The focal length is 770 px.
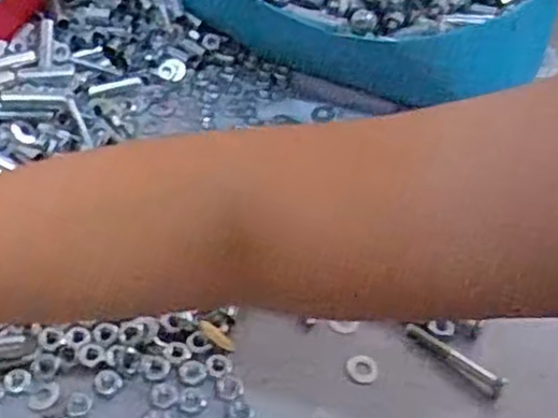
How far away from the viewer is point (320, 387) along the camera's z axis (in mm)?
408

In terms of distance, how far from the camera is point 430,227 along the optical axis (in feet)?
1.058

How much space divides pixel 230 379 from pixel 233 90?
0.833ft

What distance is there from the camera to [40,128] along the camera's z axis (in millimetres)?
478

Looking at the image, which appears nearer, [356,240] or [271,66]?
[356,240]

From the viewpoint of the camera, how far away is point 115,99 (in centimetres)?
54.3

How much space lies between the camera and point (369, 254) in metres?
0.331

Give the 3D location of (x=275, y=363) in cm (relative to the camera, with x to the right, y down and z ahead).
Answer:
(-0.2, 8.2, 41.3)

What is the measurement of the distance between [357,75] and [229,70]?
0.099 meters

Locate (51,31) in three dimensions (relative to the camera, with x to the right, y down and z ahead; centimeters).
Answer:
(-16.1, -12.5, 52.6)

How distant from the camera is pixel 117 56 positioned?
559mm

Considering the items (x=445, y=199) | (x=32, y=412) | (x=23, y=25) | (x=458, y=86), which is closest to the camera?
(x=445, y=199)

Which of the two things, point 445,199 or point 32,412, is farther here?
point 32,412

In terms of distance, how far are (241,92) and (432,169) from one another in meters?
0.292

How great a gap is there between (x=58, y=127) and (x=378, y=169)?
251mm

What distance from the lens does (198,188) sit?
329 mm

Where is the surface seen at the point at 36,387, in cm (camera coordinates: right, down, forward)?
(-12.3, 9.0, 38.5)

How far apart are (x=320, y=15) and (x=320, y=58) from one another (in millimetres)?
42

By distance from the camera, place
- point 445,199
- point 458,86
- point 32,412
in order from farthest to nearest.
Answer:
point 458,86 → point 32,412 → point 445,199

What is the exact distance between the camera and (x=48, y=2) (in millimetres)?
535

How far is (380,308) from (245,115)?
26.5 cm

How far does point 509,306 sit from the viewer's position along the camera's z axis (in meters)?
0.328

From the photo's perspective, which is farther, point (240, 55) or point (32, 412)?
point (240, 55)
